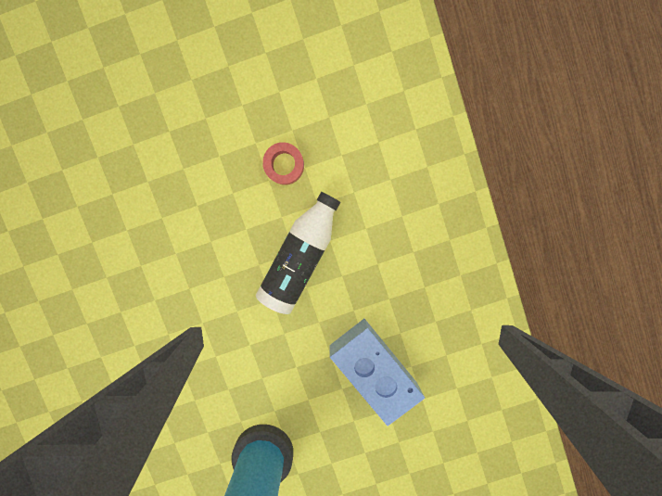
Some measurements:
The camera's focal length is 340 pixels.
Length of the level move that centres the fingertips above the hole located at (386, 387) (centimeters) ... 19.9
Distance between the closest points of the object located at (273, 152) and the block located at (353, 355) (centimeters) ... 21.9
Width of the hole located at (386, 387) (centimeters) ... 3.0
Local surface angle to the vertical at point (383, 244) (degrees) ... 90
